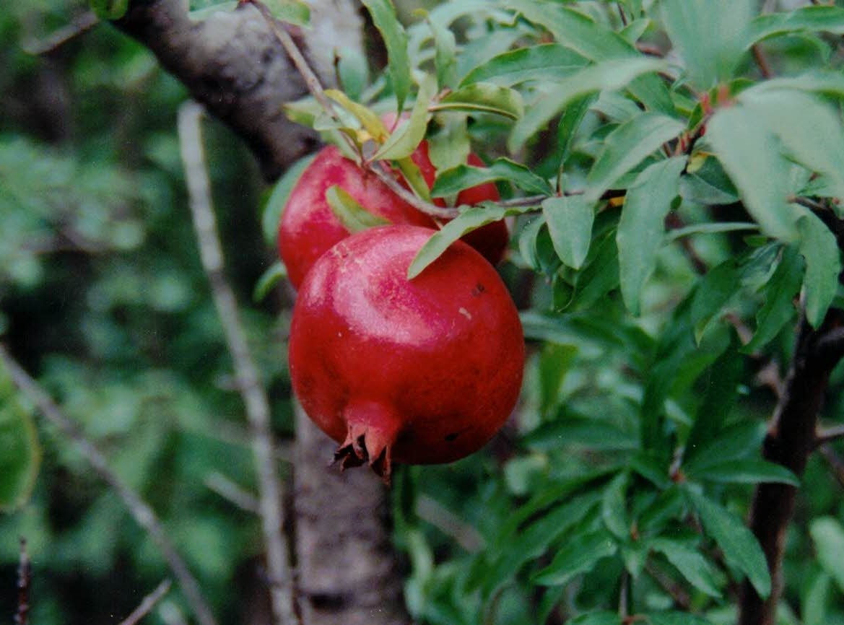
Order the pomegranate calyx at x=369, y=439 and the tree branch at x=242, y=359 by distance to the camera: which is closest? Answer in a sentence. Between the pomegranate calyx at x=369, y=439 and the tree branch at x=242, y=359, the lens is nearest to the pomegranate calyx.
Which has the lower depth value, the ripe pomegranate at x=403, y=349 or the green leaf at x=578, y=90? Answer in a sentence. Depth-wise, of the ripe pomegranate at x=403, y=349 and the green leaf at x=578, y=90, the nearer is the green leaf.
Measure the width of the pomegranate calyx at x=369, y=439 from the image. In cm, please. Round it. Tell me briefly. The pomegranate calyx at x=369, y=439 has a width of 2 cm.
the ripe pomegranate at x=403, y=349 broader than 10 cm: No.
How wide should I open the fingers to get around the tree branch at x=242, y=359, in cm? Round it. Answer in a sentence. The span of the tree branch at x=242, y=359 from edge to edge is 1 cm.
